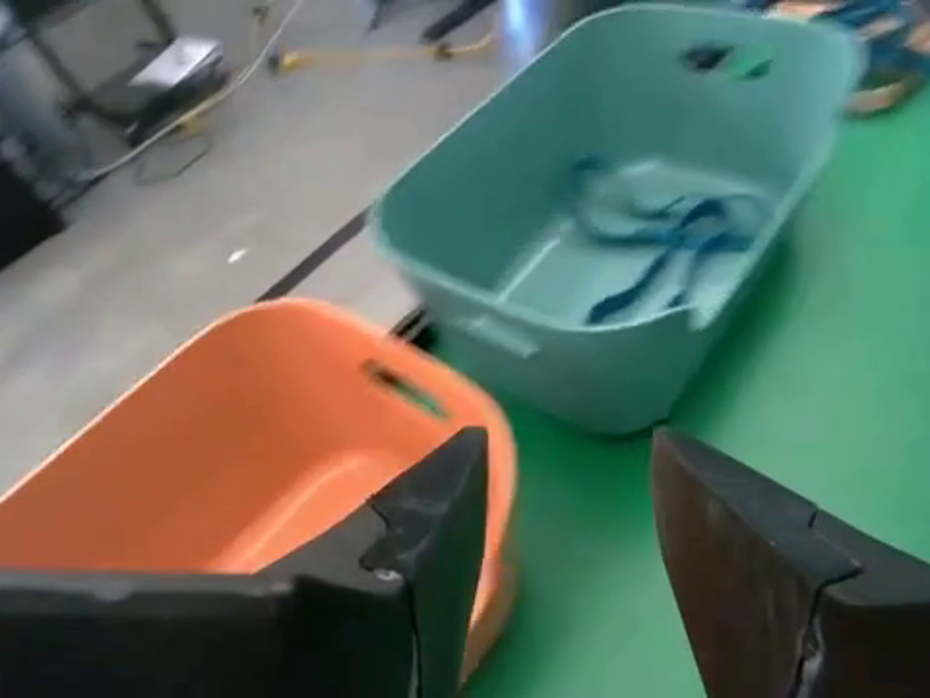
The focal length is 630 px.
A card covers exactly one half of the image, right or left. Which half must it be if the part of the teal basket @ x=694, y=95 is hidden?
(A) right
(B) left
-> A
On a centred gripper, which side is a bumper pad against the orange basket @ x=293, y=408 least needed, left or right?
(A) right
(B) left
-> A
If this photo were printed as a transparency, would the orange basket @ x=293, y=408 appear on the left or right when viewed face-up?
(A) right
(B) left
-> B
